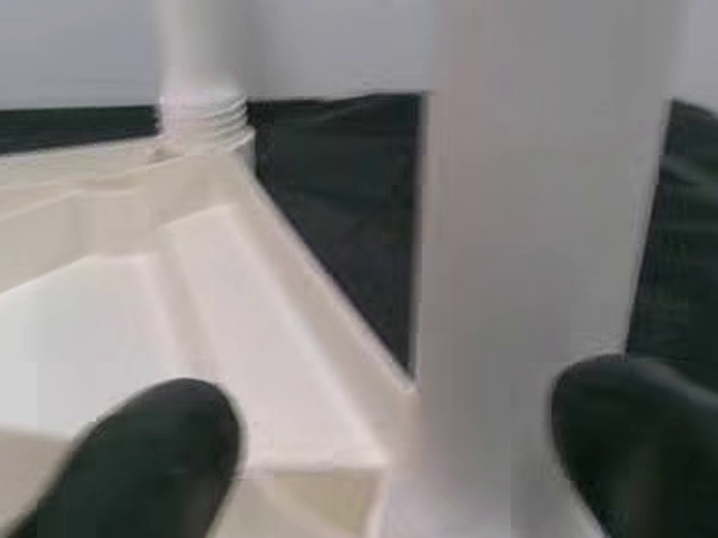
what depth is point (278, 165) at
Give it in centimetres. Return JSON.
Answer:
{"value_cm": 46.0}
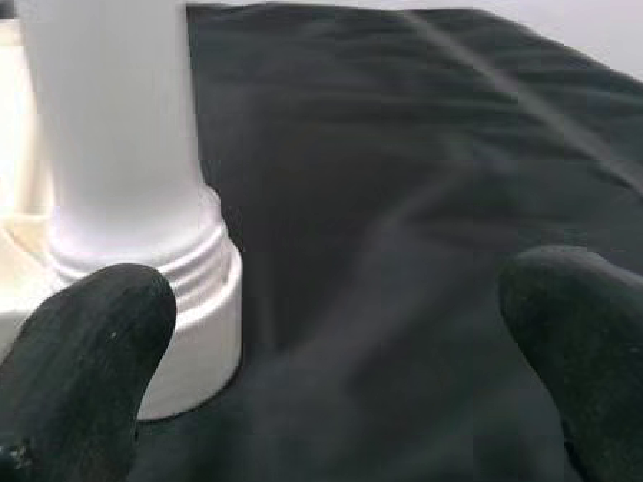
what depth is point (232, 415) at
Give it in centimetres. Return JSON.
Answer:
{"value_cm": 16.9}
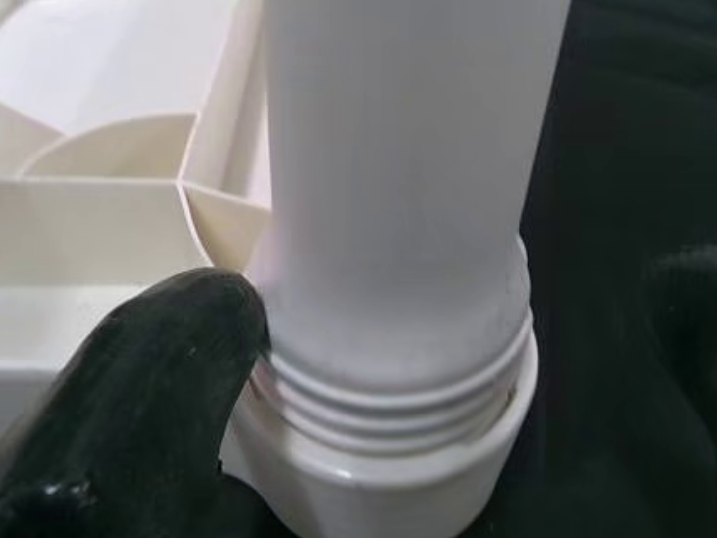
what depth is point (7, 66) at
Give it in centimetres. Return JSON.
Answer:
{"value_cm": 25.1}
